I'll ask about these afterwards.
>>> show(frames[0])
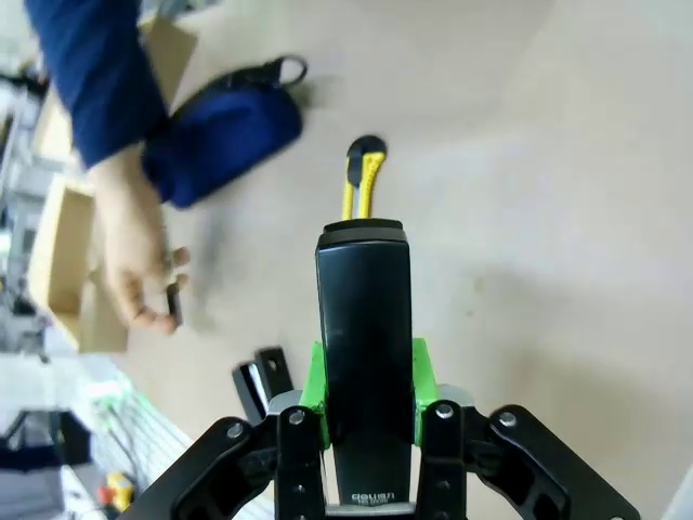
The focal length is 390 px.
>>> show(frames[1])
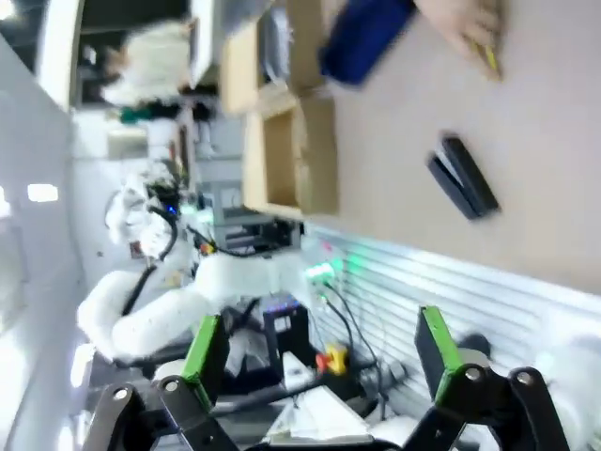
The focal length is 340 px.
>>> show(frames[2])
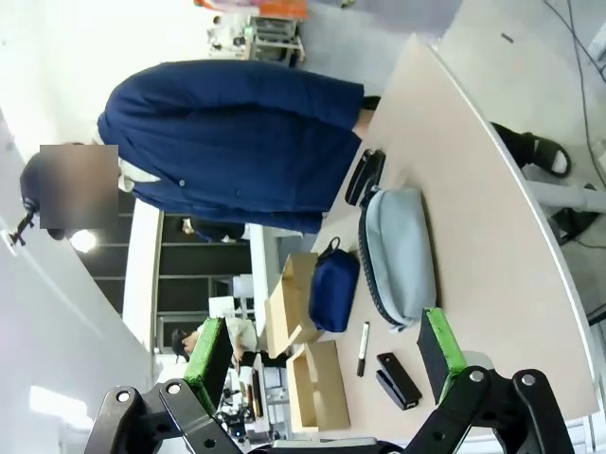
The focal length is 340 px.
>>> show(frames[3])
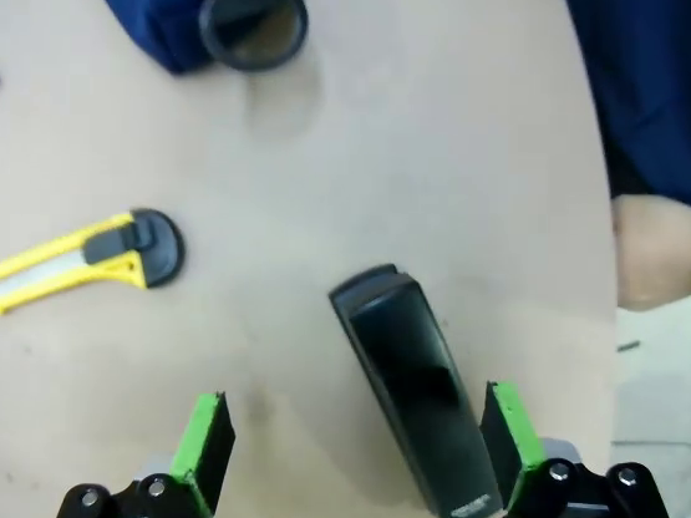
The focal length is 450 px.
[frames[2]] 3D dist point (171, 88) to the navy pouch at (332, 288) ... 589 millimetres
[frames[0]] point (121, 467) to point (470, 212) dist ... 995 millimetres
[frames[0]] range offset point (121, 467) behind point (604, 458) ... 566 millimetres
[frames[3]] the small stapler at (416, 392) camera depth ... 150 millimetres
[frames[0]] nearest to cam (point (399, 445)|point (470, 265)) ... point (399, 445)
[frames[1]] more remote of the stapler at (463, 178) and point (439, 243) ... point (439, 243)
